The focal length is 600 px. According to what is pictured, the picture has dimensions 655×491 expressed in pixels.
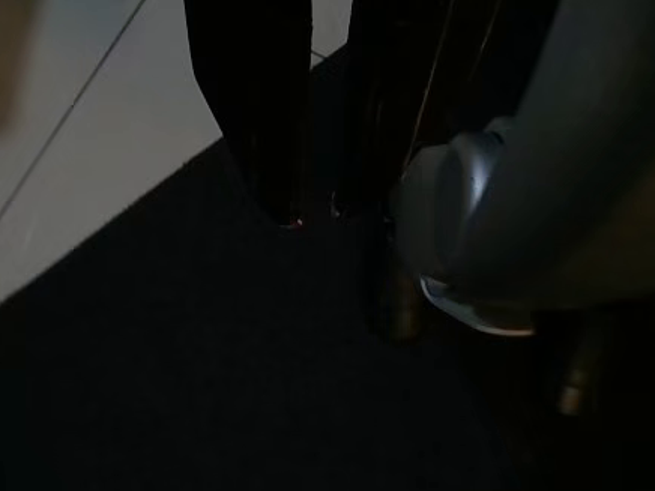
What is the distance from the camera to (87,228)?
0.624 m

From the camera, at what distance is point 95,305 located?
631 mm

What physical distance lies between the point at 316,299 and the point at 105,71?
14.11 inches

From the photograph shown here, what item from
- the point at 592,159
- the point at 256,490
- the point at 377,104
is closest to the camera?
the point at 377,104

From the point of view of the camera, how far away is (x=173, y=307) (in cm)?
62.4

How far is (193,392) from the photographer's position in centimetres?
60.1

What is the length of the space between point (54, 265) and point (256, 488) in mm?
335

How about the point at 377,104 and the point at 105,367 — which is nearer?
the point at 377,104

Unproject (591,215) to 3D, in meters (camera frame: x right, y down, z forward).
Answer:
(0.080, -0.009, 0.191)

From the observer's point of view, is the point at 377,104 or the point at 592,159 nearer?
the point at 377,104

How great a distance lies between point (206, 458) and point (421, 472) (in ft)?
0.711

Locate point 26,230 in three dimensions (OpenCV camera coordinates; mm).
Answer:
(-335, -17, 633)

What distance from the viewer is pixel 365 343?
62.7 centimetres

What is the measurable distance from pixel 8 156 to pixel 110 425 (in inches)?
13.20

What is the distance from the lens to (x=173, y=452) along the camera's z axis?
0.588 meters

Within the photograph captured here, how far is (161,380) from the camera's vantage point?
605 mm

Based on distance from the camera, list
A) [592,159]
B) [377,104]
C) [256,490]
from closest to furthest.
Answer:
1. [377,104]
2. [592,159]
3. [256,490]

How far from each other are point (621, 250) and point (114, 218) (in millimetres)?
560

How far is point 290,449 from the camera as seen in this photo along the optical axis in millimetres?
588

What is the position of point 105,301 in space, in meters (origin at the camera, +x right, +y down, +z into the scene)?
(-0.243, 0.061, 0.631)

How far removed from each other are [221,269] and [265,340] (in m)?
0.089

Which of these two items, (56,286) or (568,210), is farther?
(56,286)

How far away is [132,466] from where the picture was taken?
1.921 feet
